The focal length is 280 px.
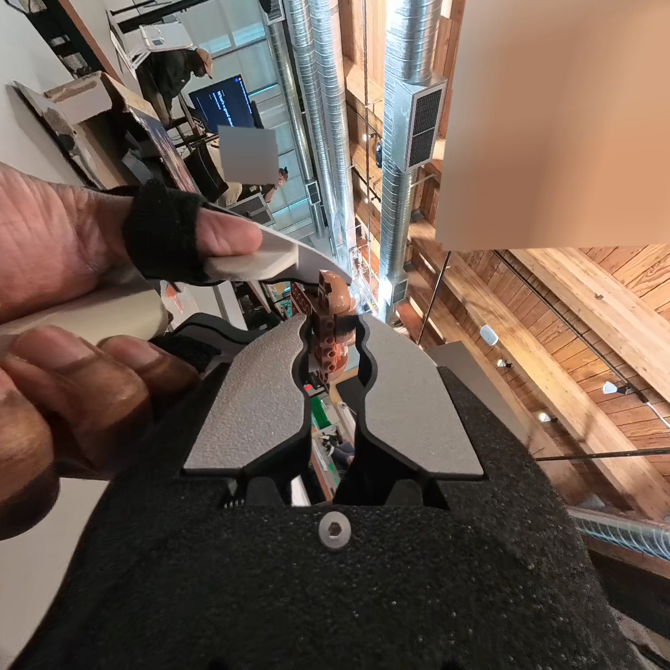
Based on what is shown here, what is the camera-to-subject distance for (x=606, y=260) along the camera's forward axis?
2.337m

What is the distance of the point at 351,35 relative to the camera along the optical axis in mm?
4009

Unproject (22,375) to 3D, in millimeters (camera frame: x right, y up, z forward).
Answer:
(-77, -10, 69)

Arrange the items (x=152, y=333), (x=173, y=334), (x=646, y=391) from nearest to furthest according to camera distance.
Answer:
(x=152, y=333) → (x=173, y=334) → (x=646, y=391)

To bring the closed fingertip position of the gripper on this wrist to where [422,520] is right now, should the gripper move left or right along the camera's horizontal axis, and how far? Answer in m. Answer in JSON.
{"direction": "right", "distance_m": 0.017}

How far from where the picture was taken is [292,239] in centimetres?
13.7

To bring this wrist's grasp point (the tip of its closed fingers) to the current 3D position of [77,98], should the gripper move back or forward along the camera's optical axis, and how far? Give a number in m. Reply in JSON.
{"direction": "forward", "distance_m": 0.197}

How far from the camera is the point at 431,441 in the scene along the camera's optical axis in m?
0.071

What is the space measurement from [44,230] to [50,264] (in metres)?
0.010

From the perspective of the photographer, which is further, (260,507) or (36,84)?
(36,84)

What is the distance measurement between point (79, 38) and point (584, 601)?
1985 millimetres

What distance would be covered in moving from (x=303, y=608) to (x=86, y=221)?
12.0 cm

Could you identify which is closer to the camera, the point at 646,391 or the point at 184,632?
the point at 184,632

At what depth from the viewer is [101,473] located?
0.277 ft

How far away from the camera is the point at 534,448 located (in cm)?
419.4

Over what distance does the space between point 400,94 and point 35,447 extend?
3.206 meters

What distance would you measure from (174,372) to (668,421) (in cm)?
386.6

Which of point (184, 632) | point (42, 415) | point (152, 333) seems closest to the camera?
point (184, 632)

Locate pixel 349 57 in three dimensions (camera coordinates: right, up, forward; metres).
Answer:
(0.225, 4.223, 4.271)

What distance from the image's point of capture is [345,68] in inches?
169.93

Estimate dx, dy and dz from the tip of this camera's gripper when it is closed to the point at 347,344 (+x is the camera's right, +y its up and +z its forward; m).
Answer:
(0.007, -0.014, 0.004)

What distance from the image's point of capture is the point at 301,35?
404.2cm

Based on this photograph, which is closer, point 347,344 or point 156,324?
point 156,324

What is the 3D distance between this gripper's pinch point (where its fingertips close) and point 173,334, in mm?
84

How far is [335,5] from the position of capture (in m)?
3.436

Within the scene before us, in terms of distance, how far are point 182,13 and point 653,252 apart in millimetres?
6584

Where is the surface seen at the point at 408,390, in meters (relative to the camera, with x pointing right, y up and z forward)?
(0.022, -0.017, 0.085)
